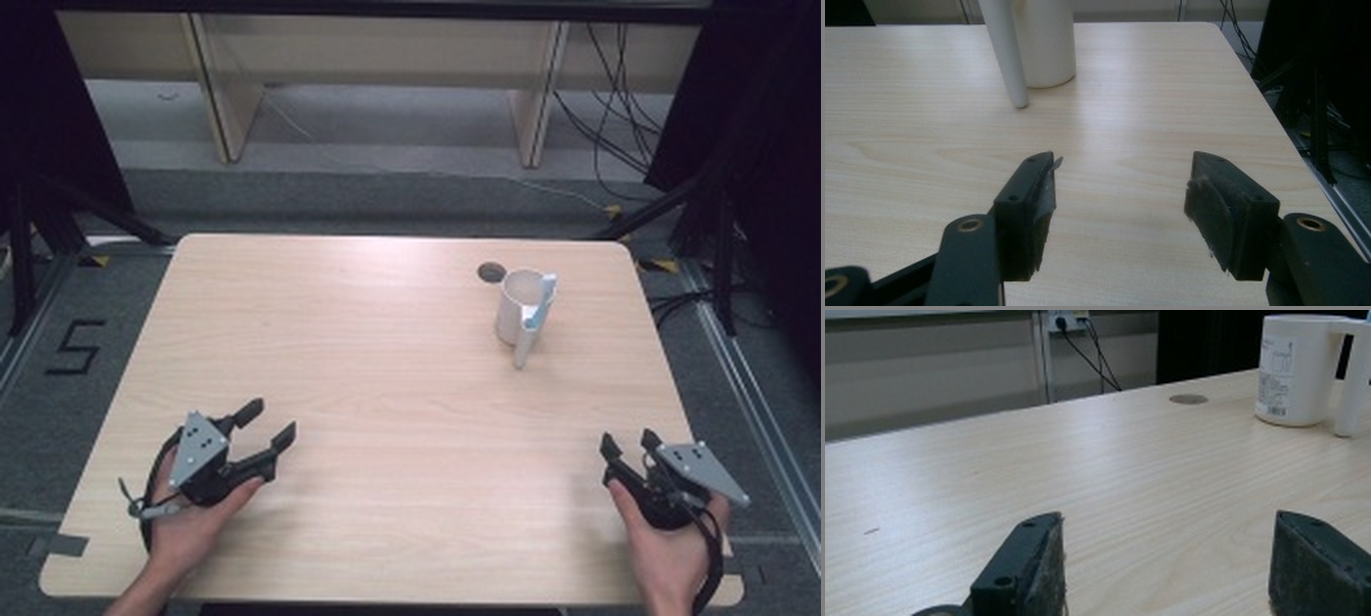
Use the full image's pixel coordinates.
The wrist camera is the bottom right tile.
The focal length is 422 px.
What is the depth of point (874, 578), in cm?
20.9
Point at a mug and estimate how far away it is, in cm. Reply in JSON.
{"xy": [1298, 368], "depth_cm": 38.2}
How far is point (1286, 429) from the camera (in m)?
0.414
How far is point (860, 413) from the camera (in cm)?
133.1
